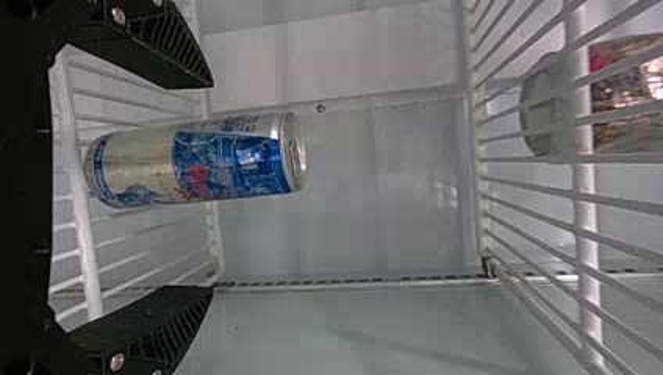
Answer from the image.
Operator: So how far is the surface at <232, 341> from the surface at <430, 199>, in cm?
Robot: Around 23.1 cm
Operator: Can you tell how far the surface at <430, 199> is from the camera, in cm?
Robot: Around 35.9 cm
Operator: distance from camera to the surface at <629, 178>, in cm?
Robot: Around 33.7 cm
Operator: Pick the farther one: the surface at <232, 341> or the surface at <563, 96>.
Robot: The surface at <232, 341>
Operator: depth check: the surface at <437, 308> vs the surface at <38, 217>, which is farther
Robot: The surface at <437, 308>
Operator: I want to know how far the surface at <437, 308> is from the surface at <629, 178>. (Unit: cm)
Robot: Around 24.6 cm
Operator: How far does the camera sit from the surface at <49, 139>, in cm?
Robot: Around 8.3 cm
